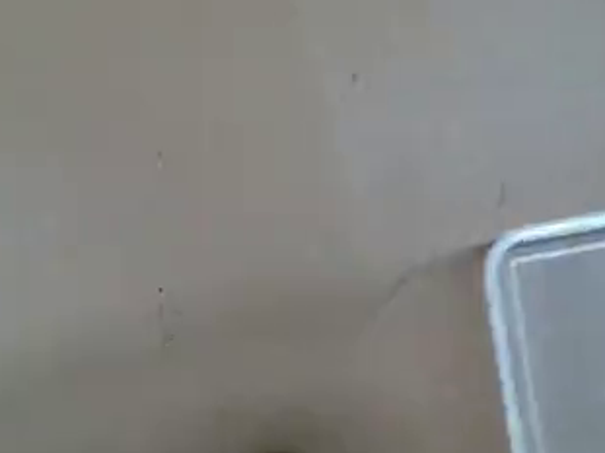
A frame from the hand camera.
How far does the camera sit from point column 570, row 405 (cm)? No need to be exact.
roughly 38 centimeters
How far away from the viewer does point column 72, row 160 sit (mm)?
roughly 416 millimeters
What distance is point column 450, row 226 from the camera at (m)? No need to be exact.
roughly 0.39 meters
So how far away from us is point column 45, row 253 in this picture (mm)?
roughly 420 millimeters
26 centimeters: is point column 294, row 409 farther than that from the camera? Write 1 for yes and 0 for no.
1
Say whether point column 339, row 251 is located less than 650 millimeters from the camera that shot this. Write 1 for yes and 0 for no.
1
